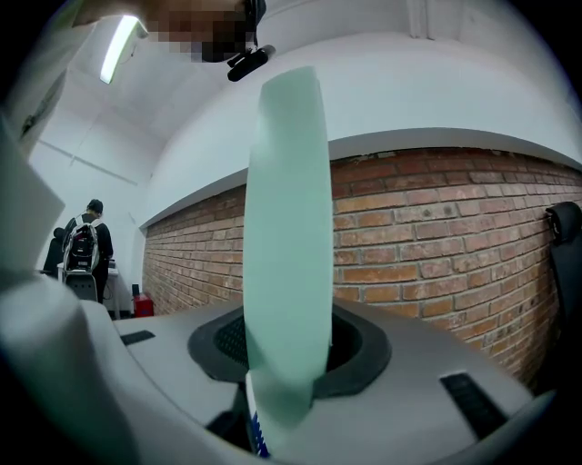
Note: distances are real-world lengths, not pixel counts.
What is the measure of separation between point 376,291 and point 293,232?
1.368ft

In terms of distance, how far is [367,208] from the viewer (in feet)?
1.358

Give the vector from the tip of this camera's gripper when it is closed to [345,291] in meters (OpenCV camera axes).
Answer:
(0.172, 0.137, 0.283)

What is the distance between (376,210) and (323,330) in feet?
1.441

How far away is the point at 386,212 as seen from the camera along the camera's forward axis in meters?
0.385

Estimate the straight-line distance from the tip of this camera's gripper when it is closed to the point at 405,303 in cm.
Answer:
42.6

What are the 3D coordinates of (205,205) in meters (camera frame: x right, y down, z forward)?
(-0.569, -0.157, 0.812)

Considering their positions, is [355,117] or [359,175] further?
[359,175]

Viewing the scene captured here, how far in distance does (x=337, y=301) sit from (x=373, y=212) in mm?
406

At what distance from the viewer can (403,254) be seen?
34.1cm

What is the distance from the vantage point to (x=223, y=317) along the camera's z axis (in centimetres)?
6.7

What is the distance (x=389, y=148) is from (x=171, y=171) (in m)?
1.498

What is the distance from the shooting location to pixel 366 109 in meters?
0.334

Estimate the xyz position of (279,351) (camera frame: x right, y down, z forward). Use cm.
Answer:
(-0.7, 7.0, 6.4)

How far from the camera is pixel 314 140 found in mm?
75

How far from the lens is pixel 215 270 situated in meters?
0.640

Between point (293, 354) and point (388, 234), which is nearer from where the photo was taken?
point (293, 354)

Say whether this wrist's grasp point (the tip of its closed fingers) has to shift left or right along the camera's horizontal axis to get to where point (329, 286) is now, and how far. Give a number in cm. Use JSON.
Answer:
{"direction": "right", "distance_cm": 2.6}

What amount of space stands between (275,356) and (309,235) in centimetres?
7.5

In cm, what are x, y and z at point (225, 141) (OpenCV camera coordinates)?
(-34.1, -46.0, 60.3)

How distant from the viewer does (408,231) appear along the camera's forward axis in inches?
13.63

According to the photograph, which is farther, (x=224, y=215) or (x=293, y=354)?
(x=224, y=215)

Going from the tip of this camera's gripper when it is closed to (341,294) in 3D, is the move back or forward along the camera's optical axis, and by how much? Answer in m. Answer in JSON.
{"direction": "forward", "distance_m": 0.285}

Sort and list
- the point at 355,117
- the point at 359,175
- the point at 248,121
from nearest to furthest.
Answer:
1. the point at 355,117
2. the point at 359,175
3. the point at 248,121

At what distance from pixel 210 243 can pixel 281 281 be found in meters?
0.778

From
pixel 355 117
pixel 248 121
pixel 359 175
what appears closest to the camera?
pixel 355 117

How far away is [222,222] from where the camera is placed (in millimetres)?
695
